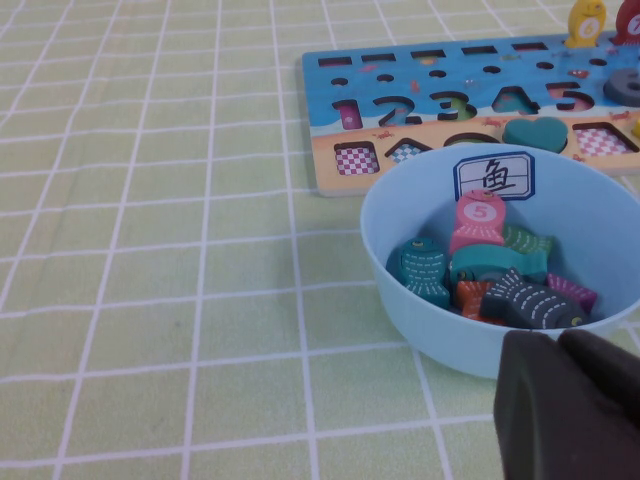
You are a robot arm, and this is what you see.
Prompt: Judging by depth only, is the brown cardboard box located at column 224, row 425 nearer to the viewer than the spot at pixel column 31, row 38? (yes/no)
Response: not found

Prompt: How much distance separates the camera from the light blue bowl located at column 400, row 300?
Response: 263 millimeters

